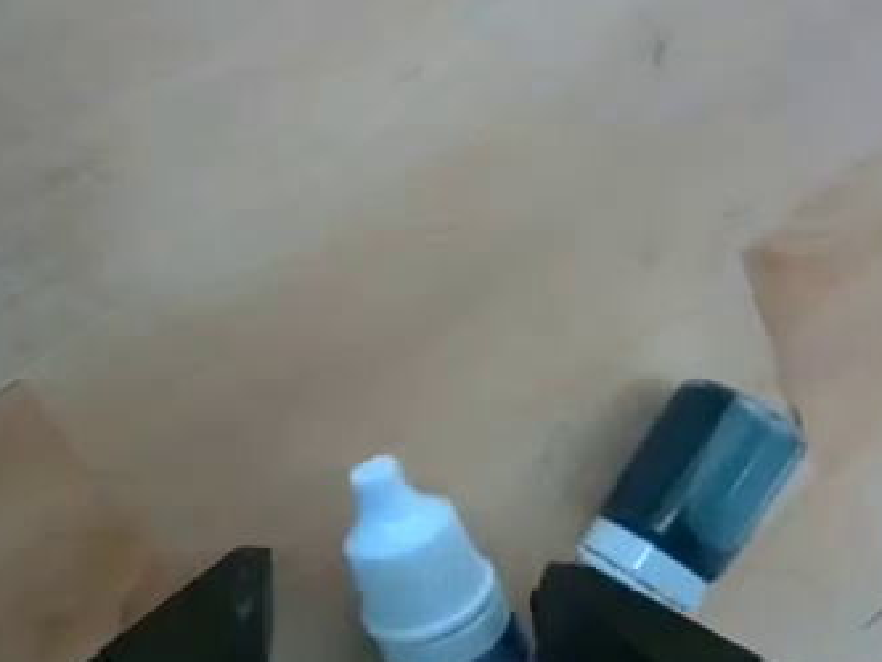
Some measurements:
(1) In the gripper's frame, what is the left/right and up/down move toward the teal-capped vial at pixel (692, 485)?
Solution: The offset is 3.8 cm to the right and 1.1 cm up.
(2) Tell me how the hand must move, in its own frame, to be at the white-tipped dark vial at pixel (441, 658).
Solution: Estimate: 0.3 cm to the right, 0.3 cm down and 1.0 cm back.
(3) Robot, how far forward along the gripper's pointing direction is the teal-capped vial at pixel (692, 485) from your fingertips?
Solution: 0.8 cm forward.
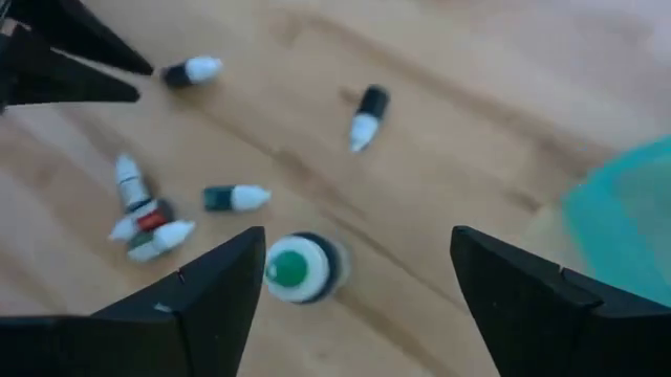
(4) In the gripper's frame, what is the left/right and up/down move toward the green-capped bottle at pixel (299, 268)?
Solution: The offset is 2.5 cm to the left and 2.5 cm down.
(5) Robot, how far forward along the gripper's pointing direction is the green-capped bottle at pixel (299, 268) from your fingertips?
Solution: 2.3 cm forward.
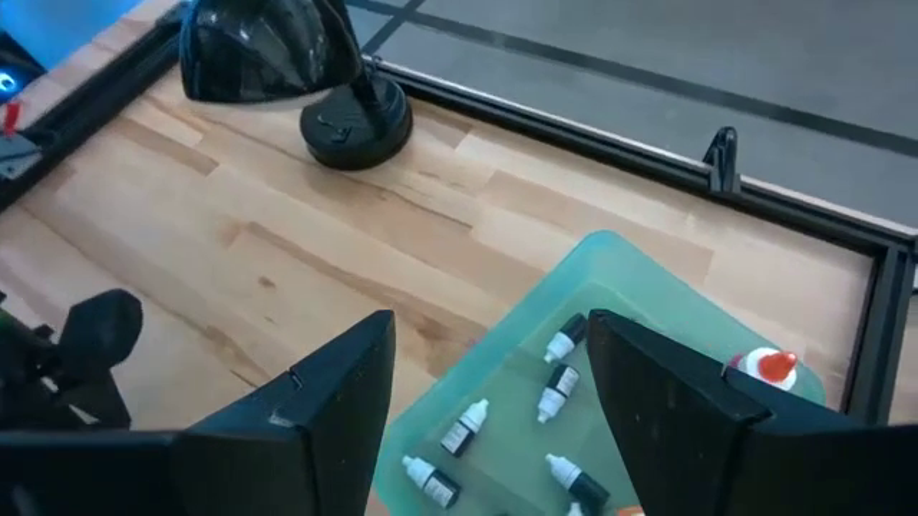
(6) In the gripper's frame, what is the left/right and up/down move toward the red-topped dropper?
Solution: The offset is 17.2 cm to the right and 10.1 cm down.
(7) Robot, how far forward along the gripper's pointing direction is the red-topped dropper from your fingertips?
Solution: 13.3 cm forward.
